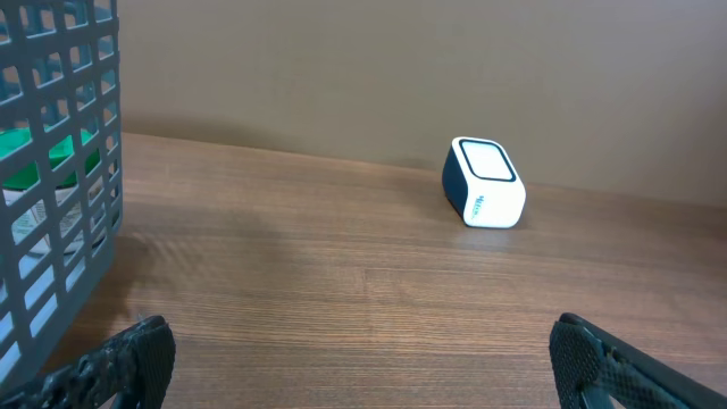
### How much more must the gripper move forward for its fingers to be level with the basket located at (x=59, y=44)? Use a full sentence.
The gripper's remaining advance to be level with the basket located at (x=59, y=44) is 14.5 cm.

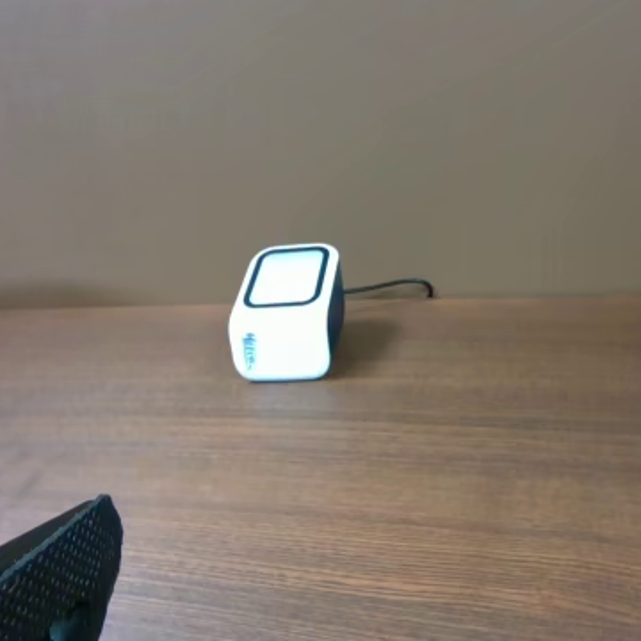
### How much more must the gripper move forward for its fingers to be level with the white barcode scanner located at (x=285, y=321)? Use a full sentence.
The gripper's remaining advance to be level with the white barcode scanner located at (x=285, y=321) is 37.8 cm.

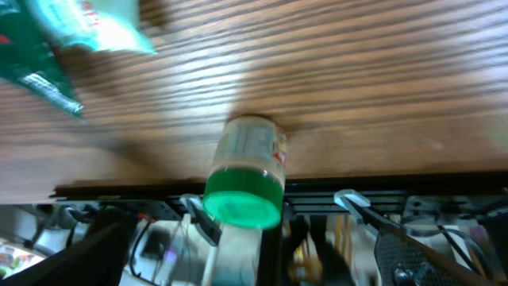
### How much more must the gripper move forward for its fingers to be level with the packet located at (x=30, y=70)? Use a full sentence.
The gripper's remaining advance to be level with the packet located at (x=30, y=70) is 13.9 cm.

